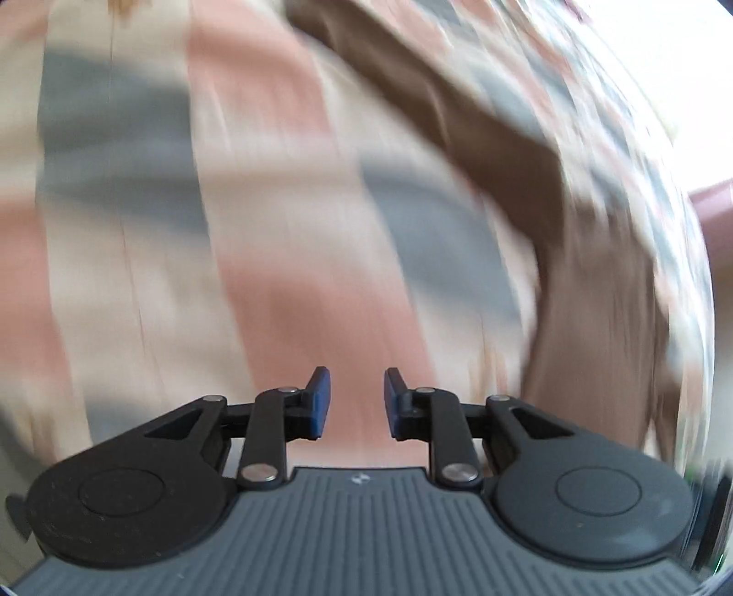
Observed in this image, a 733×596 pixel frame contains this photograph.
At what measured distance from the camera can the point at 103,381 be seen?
6.00 inches

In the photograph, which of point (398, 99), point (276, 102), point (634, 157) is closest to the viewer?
point (276, 102)

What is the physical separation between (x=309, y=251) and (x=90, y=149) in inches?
6.29

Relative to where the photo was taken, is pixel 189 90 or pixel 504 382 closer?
pixel 189 90

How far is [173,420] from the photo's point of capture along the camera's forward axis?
7.9 centimetres

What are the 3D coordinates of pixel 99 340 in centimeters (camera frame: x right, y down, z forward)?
(-14.9, 2.3, 15.4)

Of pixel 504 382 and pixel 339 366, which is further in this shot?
pixel 504 382

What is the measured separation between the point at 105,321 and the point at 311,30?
0.305 m

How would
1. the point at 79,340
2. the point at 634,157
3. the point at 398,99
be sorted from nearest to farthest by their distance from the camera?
the point at 79,340, the point at 398,99, the point at 634,157

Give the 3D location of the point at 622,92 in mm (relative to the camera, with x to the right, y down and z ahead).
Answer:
(872, -693, 739)

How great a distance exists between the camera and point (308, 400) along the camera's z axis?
0.101 m

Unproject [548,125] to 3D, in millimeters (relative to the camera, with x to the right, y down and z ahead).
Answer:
(280, -262, 414)

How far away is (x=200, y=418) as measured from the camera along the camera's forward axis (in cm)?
8.1

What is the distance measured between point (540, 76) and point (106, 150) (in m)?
0.660

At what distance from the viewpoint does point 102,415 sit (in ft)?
0.488

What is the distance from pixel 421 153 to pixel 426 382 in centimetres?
18.9

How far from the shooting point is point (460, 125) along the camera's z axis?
318mm

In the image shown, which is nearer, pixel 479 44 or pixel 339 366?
pixel 339 366

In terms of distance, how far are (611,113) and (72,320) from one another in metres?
1.052

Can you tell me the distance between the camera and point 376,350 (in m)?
0.220

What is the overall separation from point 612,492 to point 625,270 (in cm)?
52.0

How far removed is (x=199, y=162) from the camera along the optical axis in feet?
0.601

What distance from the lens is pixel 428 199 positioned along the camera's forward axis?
265 mm
